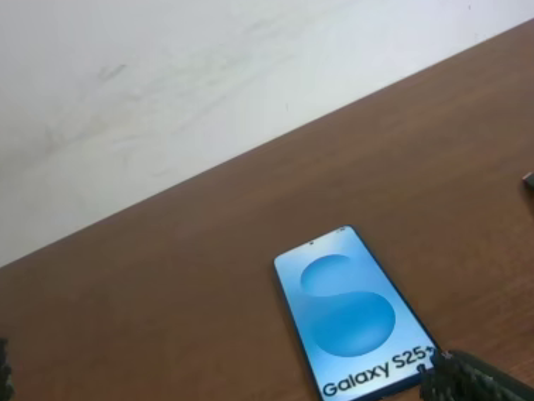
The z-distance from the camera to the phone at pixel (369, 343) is 29 centimeters.
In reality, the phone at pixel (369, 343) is 8 centimeters wide.
